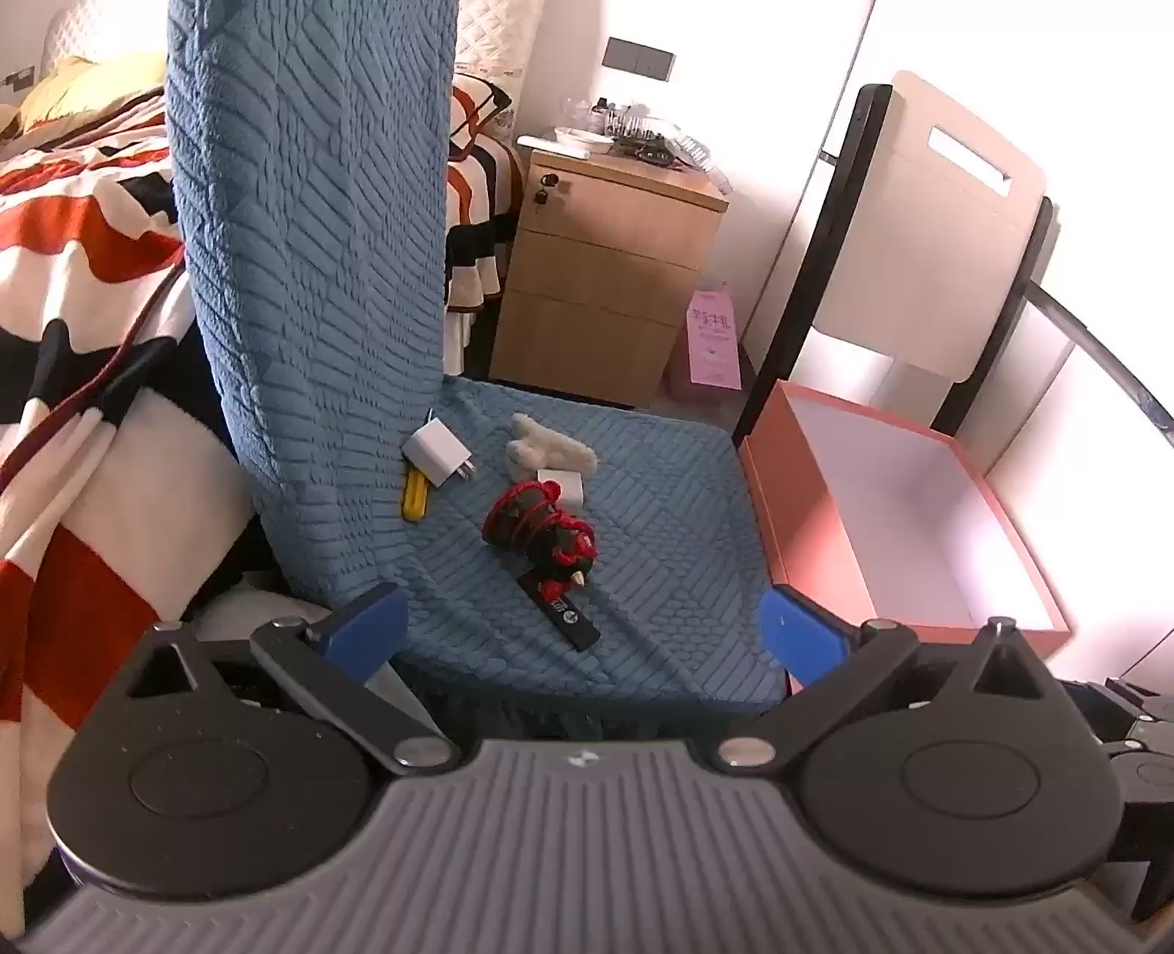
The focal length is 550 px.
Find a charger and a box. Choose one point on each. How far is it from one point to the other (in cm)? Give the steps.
Charger: pixel (434, 448), depth ≈ 48.1 cm
Box: pixel (874, 511), depth ≈ 63.1 cm
Difference in the image plane ≈ 50.6 cm
Depth difference = 63.1 − 48.1 = 15.0 cm
Distance = √(difference in the image plane² + depth difference²) = √(50.6² + 15.0²) = 52.8 cm
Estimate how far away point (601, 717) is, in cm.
41.1
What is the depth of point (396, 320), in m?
0.425
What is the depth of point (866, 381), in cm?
97.3
